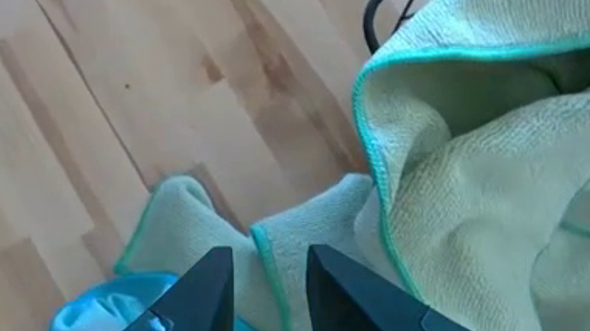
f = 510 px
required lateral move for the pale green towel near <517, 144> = right
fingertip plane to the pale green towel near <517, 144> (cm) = 10.9
